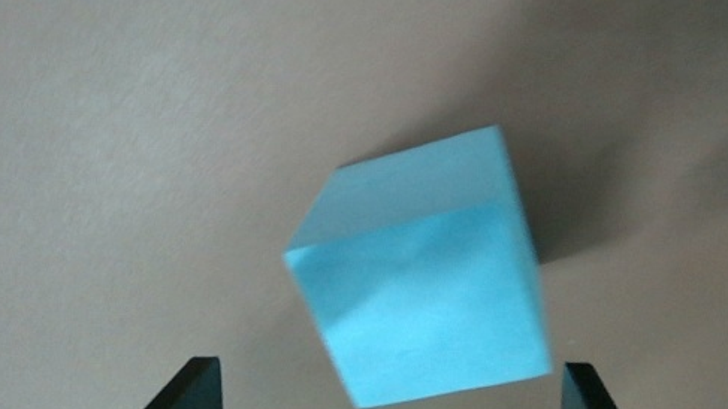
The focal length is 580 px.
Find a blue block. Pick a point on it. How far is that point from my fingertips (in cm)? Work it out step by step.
Where the fingertips would meet: pixel (392, 390), depth ≈ 16.4 cm
Blue block: pixel (413, 263), depth ≈ 15.5 cm
Ahead = object depth - fingertip depth = 15.5 - 16.4 = -0.9 cm
Right of the fingertips ≈ 0.6 cm
Down from the fingertips ≈ -3.8 cm
Distance = sqrt(ahead^2 + right^2 + down^2) = sqrt((-0.9)^2 + 0.6^2 + (-3.8)^2) = 4.0 cm
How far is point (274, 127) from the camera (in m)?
0.206
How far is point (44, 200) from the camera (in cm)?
22.6
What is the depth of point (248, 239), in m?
0.225
